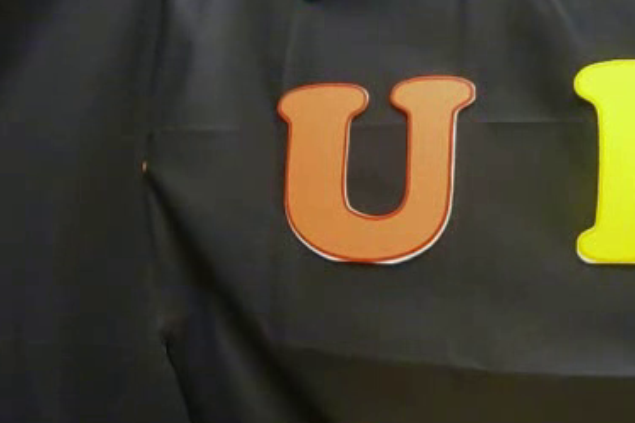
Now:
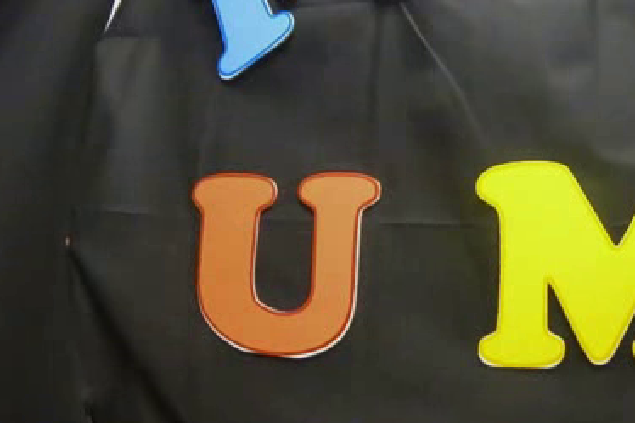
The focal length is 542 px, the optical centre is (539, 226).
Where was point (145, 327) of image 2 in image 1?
[227, 243]
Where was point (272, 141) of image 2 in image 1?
[360, 52]
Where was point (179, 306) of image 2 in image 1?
[265, 220]
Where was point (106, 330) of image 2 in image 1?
[184, 251]
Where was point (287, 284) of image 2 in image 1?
[381, 188]
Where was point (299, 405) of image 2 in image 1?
[391, 313]
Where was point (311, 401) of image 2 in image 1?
[404, 308]
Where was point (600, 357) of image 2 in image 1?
out of view
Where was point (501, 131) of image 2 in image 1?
[596, 32]
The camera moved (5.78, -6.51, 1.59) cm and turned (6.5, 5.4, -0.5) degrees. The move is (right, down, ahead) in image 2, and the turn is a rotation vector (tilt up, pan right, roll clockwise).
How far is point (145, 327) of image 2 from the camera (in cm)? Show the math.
Match in image 1: (227, 243)
Lens distortion: too large to triangulate
Depth by eye ≈ 62.1 cm
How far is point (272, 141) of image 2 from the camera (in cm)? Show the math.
Match in image 1: (360, 52)
Lens distortion: too large to triangulate
Depth by eye ≈ 66.7 cm
